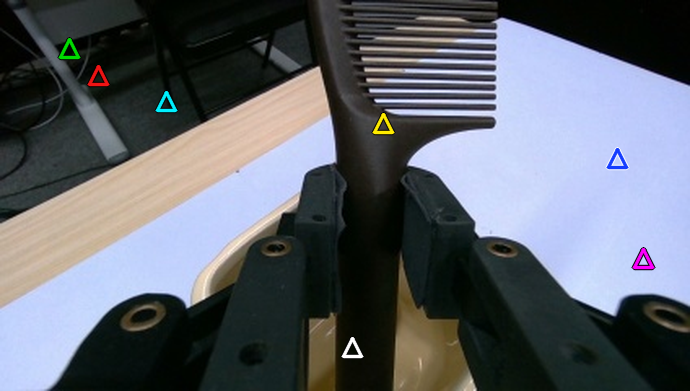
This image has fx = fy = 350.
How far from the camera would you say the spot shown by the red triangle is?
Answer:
1476 mm.
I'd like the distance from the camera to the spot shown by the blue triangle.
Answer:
293 mm.
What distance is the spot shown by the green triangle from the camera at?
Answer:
1372 mm.
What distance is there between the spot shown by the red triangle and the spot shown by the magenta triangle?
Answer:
1835 mm.
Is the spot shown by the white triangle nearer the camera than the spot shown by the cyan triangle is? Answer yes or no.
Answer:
Yes.
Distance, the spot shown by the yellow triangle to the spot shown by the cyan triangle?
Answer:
1465 mm.
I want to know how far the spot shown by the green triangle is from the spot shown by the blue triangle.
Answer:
1782 mm.
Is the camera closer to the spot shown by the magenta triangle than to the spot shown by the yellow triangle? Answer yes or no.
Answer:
No.
